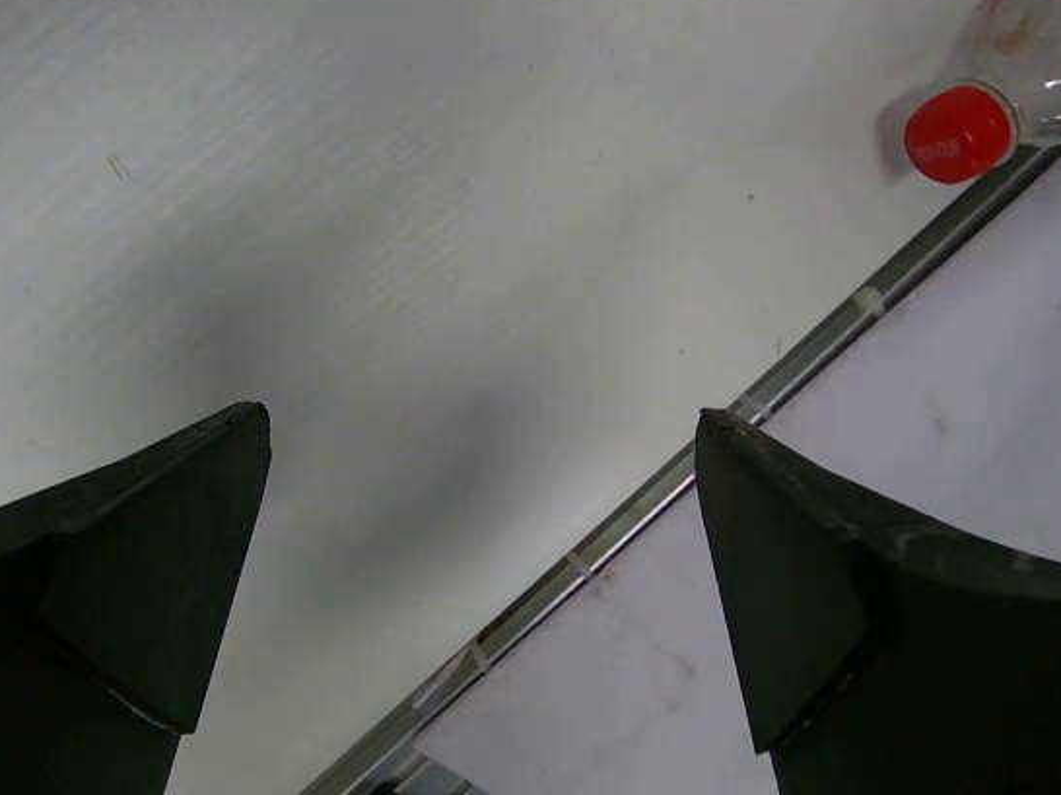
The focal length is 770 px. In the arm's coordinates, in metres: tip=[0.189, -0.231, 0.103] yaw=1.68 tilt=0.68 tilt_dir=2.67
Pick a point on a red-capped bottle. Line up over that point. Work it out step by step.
Red-capped bottle: pixel (1046, 28)
Where the gripper would land: (367, 303)
Offset right in the image ≈ 0.225 m
Offset up in the image ≈ 0.080 m
Image right, in the arm's axes = (cos(yaw), sin(yaw)) = (cos(1.68), sin(1.68)) = (-0.109, 0.994)
Image up, in the arm's axes = (-sin(yaw), cos(yaw)) = (-0.994, -0.109)
Move = offset right * image right + offset up * image up = 0.225 * (-0.109, 0.994) + 0.080 * (-0.994, -0.109) = (-0.104, 0.215) m
New position = tip + move = (0.189, -0.231) + (-0.104, 0.215) = (0.085, -0.016) m
Distance to move = sqrt((-0.104)^2 + 0.215^2) = 0.239 m
Already lined up (within 0.02 m)? 0.239 >= 0.02, so no
